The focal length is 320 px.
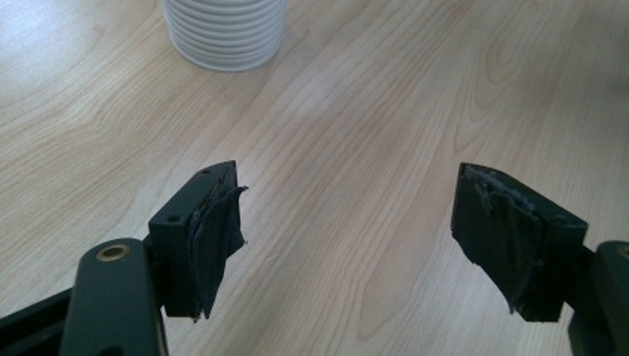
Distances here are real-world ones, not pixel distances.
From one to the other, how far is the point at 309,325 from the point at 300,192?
0.067 meters

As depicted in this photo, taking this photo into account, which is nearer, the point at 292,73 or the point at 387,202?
the point at 387,202

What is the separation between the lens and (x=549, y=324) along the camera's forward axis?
6.78 inches

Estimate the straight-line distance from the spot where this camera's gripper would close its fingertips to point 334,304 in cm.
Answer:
6.8

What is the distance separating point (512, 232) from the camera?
0.077m

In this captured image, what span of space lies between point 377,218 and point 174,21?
0.155 meters

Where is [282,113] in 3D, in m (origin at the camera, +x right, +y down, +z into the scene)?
(-0.019, -0.039, 0.193)

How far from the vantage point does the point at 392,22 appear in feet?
0.802

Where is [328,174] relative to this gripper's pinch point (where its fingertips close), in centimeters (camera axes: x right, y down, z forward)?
(-0.2, -1.0, 6.9)

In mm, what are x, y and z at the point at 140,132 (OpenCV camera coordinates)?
(-94, -24, 172)

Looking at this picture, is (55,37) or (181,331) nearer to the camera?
(181,331)

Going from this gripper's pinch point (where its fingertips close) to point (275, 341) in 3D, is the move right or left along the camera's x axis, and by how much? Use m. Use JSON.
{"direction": "left", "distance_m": 0.027}

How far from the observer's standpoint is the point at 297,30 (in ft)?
0.732

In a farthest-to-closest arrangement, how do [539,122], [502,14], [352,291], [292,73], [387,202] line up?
[502,14]
[539,122]
[292,73]
[387,202]
[352,291]

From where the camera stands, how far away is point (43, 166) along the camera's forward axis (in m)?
0.156

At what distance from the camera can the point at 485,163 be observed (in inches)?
8.15

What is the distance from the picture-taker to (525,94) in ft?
0.789

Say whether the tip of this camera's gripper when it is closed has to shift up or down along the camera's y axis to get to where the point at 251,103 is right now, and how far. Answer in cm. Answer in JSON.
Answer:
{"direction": "up", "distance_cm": 5.2}

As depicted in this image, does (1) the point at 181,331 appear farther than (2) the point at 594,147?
No

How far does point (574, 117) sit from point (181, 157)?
0.278 meters

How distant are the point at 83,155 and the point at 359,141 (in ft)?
0.487

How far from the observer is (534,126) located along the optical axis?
0.229 m

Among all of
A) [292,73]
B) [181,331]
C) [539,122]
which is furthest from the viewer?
[539,122]

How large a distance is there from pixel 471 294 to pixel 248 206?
0.126 m

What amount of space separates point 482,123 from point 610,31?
199 mm

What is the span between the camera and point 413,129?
207 mm

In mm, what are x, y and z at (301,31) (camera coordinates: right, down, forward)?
(-9, -102, 223)
